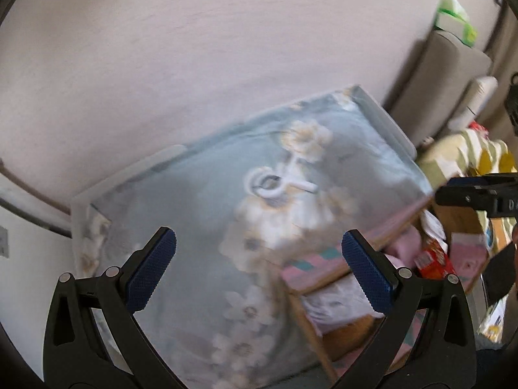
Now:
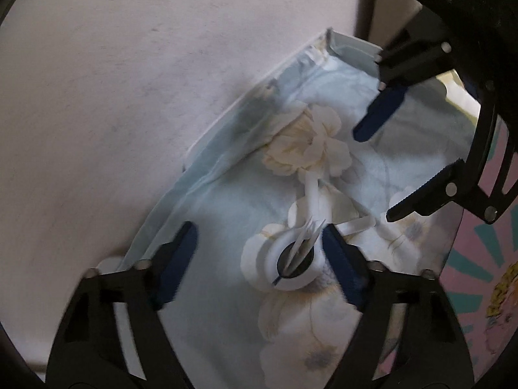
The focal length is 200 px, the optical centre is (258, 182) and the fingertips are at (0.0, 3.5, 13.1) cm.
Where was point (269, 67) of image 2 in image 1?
[306, 95]
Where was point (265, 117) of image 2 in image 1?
[292, 118]
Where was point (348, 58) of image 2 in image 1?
[363, 108]
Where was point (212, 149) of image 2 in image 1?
[258, 121]
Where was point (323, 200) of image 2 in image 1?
[296, 168]
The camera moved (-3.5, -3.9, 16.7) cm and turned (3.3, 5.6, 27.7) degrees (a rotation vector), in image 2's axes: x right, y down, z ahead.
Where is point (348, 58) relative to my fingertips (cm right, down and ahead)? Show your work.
Match in image 1: (363, 108)
Lens distortion: too large to triangulate
Estimated depth: about 22.3 cm
Right of the camera: about 12.8 cm
Down from the camera: about -17.6 cm
Offset = (right, down, depth) - fingertips = (12.8, -17.6, 22.3) - (0.0, 3.5, 13.1) = (12.8, -21.1, 9.2) cm
Between the fingers? no
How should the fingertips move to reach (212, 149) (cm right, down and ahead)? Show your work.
Match in image 1: (258, 121)
Lens distortion: small
Without the rotation = (258, 121) rotated by (-3.3, -5.6, -27.7) degrees = (214, 144)
Shift in y = 144 - 149 = -5 px, too small to triangulate
Estimated depth: about 18.3 cm
Right of the camera = (x - centre x) * depth / focal length = (212 - 258) * 18.3 / 200 = -4.2 cm
Down from the camera = (y - centre y) * depth / focal length = (149 - 182) * 18.3 / 200 = -3.0 cm
Offset = (right, down, depth) - fingertips = (-4.2, -3.0, 18.3) - (0.0, 3.5, 13.1) = (-4.2, -6.5, 5.2) cm
Between the fingers? no
